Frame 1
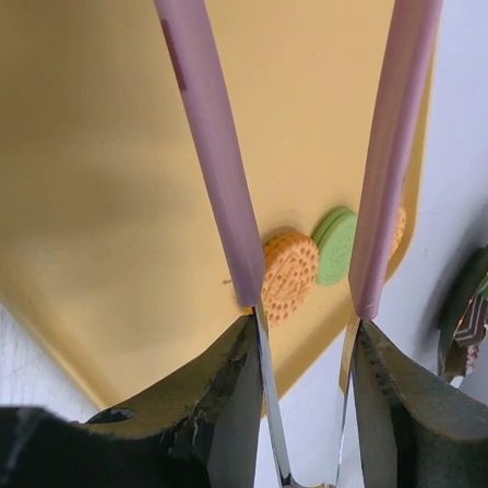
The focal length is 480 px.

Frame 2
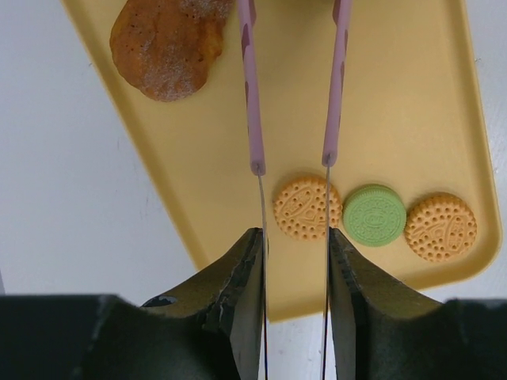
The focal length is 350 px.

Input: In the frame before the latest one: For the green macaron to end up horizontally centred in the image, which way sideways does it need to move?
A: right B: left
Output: B: left
